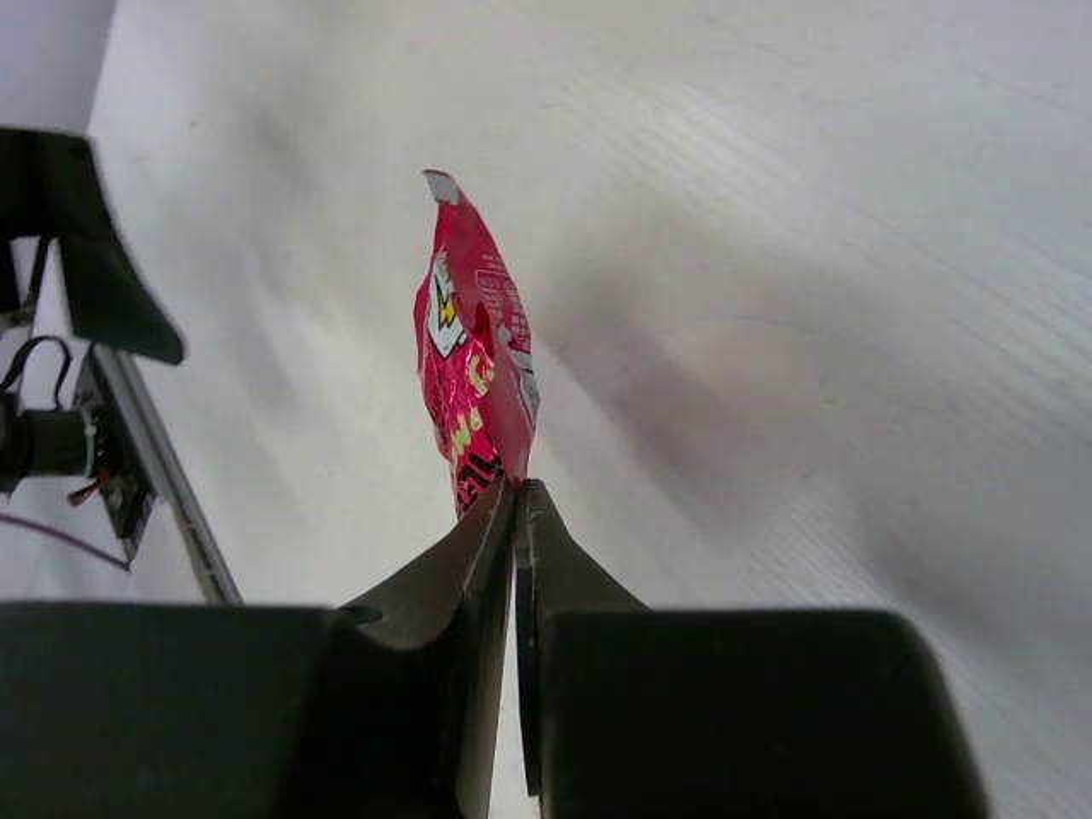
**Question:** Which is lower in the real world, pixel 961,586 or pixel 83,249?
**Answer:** Pixel 961,586

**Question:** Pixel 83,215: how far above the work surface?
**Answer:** 11.4 cm

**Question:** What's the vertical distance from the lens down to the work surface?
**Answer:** 20.7 cm

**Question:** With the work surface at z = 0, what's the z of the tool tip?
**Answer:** 9.8 cm

